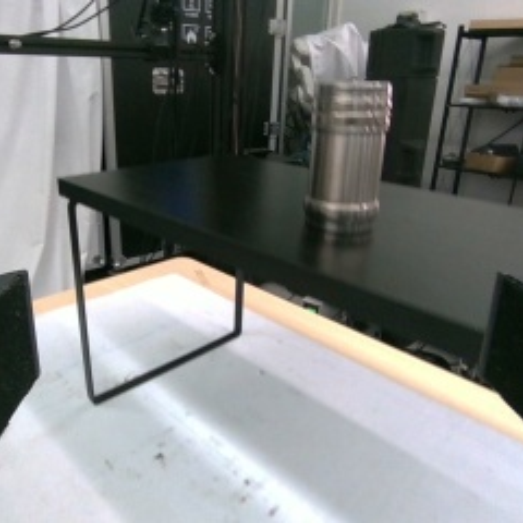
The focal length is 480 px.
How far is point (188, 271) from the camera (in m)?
0.799
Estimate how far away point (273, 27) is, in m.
2.427
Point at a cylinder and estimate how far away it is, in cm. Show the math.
Position in the image: (354, 101)
Endpoints: (312, 153), (381, 160)
Apparent span = √((381 - 312)² + (160 - 153)²) = 69 px
Actual span ≈ 3.7 cm
Distance from the camera = focal length · actual span / apparent span = 480 · 3.7 / 69 = 25.7 cm
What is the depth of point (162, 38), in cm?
126.1
